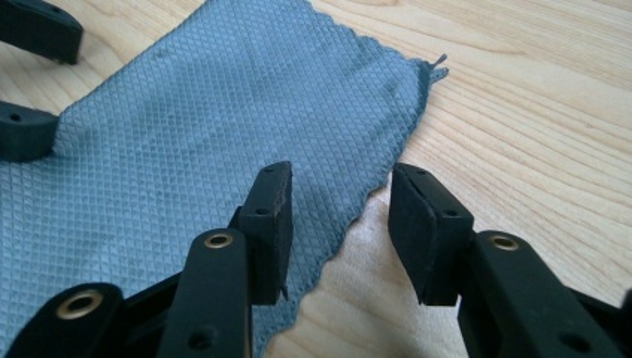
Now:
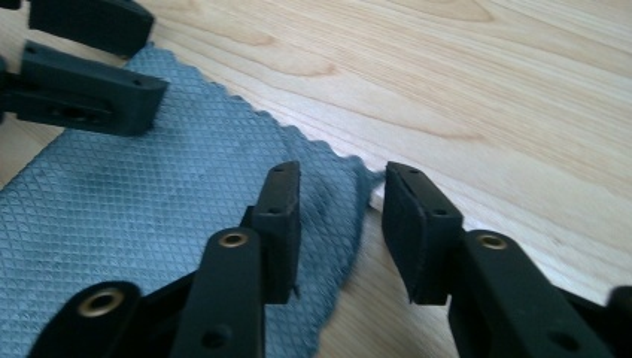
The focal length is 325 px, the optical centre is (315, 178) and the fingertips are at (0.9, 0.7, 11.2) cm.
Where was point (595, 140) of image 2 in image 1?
[623, 59]
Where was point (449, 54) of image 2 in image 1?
out of view
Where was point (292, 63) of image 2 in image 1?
out of view
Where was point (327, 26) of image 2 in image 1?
out of view
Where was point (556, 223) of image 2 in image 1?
[590, 114]
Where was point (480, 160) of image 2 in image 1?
[523, 68]
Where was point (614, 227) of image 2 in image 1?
out of view
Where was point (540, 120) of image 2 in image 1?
[575, 44]
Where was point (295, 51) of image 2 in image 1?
out of view
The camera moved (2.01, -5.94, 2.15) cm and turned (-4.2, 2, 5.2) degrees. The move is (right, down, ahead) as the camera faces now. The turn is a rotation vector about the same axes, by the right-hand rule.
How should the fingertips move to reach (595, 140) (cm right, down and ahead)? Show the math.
Same point in image 1: (623, 59)
Lens distortion: small
Without the rotation = (623, 59) rotated by (4.2, -2, -5.2) degrees = (599, 8)
Shift in y = 8 - 140 = -132 px
Pixels from centre = 8 - 178 = -170 px
Depth = (focal length · move down - pixels from centre · move ahead) / shift = (325 · (-5.94) - (-170) · 2.15) / (-132) = (-1930.5 - (-365.5)) / (-132) = -1565 / (-132) = 11.9 cm
Right of the camera = (x - centre x) · depth / focal length = (595 - 315) · 11.9 / 325 = 10.3 cm
Down from the camera = (y - centre y) · depth / focal length = (140 - 178) · 11.9 / 325 = -1.4 cm
Offset = (right, down, depth) - fingertips = (10.3, -1.4, 11.9) - (0.9, 0.7, 11.2) = (9.4, -2.1, 0.7) cm
Between the fingers? no
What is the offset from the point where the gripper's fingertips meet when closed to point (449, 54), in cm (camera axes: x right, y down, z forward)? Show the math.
Same point in image 1: out of view, so can't triangulate
Depth ≈ 13.9 cm
Right of the camera = (x - centre x) · depth / focal length = (449 - 315) · 13.9 / 325 = 5.7 cm
Down from the camera = (y - centre y) · depth / focal length = (54 - 178) · 13.9 / 325 = -5.3 cm
Offset = (right, down, depth) - fingertips = (5.7, -5.3, 13.9) - (0.9, 0.7, 11.2) = (4.8, -6.0, 2.7) cm
Between the fingers? no
